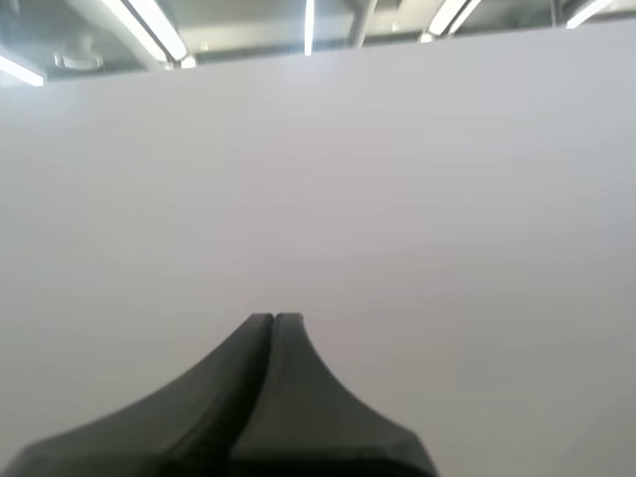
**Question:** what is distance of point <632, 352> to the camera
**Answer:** That's 49.0 centimeters.

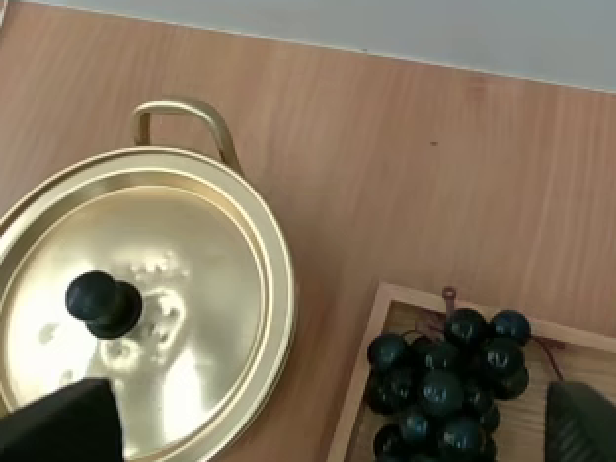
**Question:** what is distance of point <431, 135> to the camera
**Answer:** That's 45.2 centimeters.

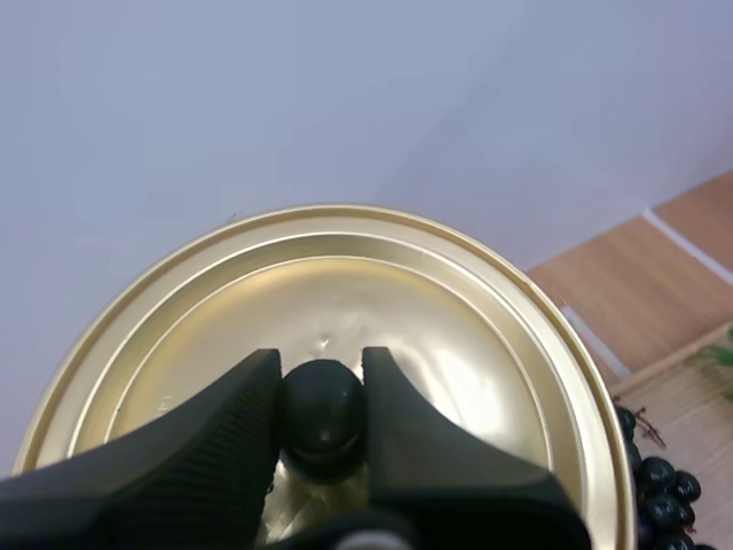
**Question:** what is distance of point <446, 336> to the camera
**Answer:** That's 14.6 centimeters.

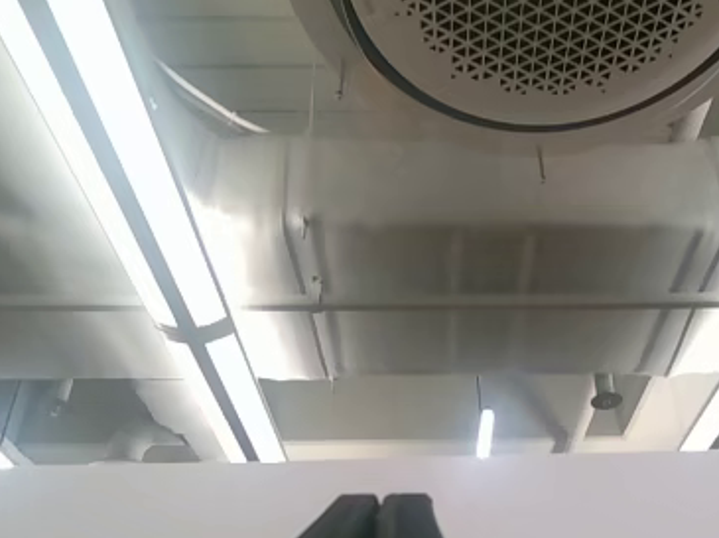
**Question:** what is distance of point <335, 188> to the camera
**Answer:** That's 236.6 centimeters.

